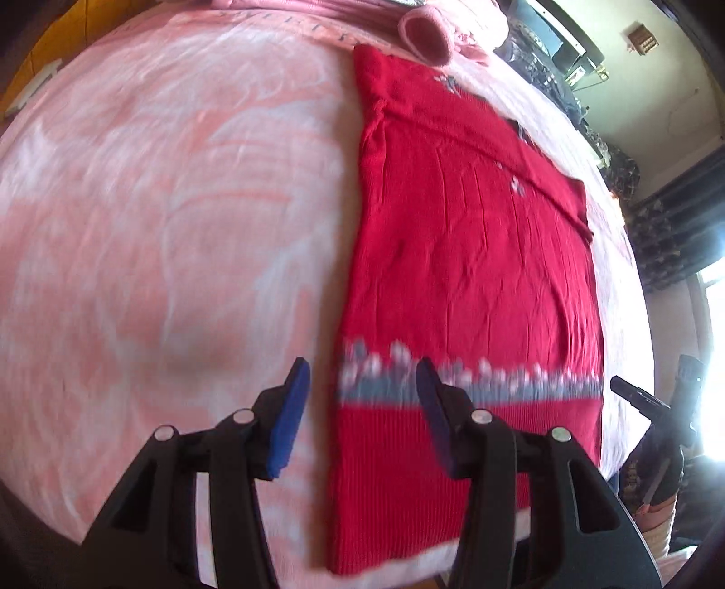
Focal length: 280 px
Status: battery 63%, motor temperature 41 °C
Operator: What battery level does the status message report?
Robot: The battery level is reported as 63%.
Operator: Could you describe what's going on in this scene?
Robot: A red garment with a decorated band near its lower end is spread out on a pink and white cloth. Black gripper fingers reach in from the bottom edge, and another black gripper-like device is visible on the right. Some pink fabric is piled at the far end, with a pale wall and dark curtains in the background.
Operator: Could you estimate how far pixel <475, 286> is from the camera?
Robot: 20 centimeters
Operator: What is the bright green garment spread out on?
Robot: The garment is red, not green; it's on a pink and white cloth.
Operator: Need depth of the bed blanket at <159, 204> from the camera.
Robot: 12 centimeters
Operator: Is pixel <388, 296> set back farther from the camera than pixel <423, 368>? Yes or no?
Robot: yes
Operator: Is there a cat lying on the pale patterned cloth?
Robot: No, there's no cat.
